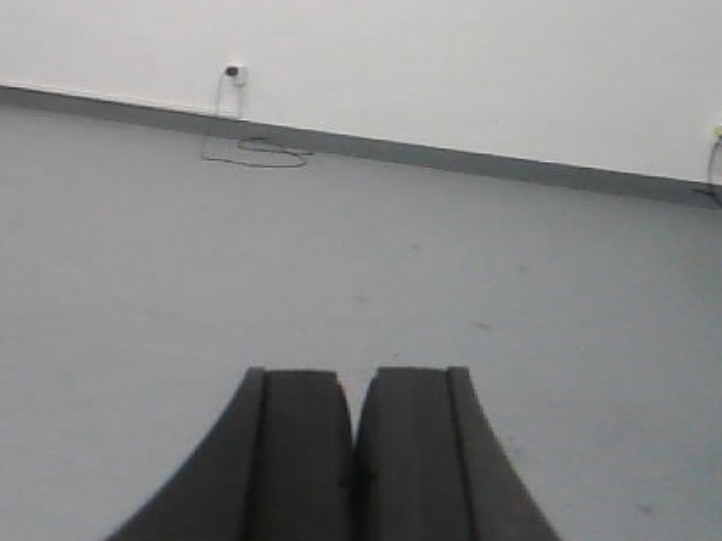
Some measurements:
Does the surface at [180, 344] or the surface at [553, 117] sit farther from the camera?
The surface at [553, 117]
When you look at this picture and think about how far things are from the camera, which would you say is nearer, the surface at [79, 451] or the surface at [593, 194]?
The surface at [79, 451]
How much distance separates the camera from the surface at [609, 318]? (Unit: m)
2.41 metres
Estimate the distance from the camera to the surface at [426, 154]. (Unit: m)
3.74 metres
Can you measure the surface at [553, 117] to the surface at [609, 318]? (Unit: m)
1.34 metres
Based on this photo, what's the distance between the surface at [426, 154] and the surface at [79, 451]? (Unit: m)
2.36 metres
